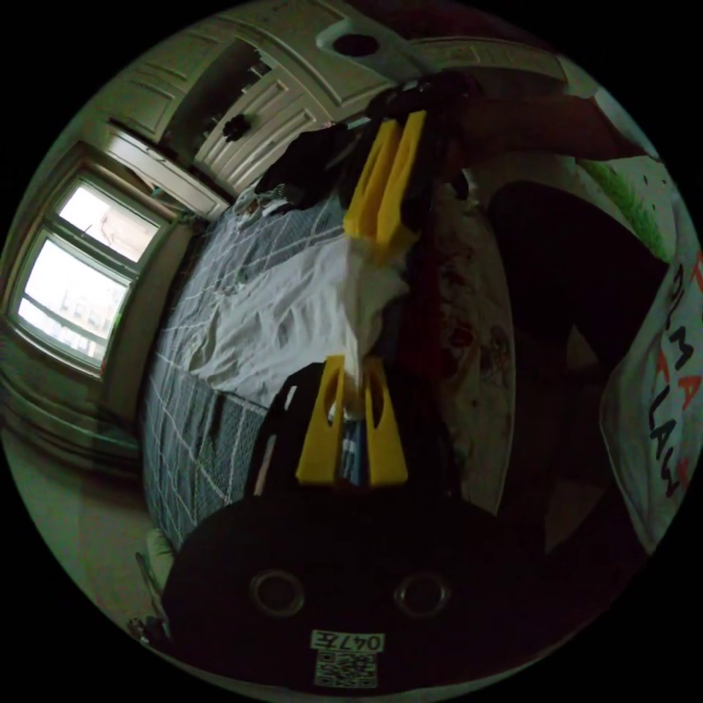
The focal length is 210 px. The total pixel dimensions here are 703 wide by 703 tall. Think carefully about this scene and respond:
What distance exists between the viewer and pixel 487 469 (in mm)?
162

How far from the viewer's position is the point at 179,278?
142.3 centimetres

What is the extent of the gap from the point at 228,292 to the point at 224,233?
87.2 cm

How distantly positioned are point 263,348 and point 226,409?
0.539 feet

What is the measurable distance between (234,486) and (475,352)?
0.43 meters

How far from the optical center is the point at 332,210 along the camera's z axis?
1.390ft

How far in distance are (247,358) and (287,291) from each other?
0.15 metres

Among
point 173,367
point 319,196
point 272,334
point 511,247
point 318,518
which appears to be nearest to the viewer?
point 318,518

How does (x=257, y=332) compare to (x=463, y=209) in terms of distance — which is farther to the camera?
(x=257, y=332)

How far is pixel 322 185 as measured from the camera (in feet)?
1.56

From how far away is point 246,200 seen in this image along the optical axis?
686 millimetres

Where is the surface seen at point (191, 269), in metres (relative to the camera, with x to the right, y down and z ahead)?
(-1.357, -0.736, 1.314)

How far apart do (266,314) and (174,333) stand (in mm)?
1044

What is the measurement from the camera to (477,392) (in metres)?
0.18

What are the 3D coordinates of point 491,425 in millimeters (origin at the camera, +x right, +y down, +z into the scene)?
(134, 66, 171)

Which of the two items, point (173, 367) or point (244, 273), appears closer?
point (244, 273)

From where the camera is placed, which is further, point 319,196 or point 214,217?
point 214,217

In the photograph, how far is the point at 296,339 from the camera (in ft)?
0.98

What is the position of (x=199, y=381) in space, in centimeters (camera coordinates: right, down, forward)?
(-44.9, 6.7, 50.2)

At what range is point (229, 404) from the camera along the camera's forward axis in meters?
0.38

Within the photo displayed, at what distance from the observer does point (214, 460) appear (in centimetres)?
35.2

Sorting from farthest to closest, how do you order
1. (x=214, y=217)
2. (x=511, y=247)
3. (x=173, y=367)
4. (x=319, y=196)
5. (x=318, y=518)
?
(x=214, y=217)
(x=173, y=367)
(x=319, y=196)
(x=511, y=247)
(x=318, y=518)

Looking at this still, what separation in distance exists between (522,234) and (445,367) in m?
0.24
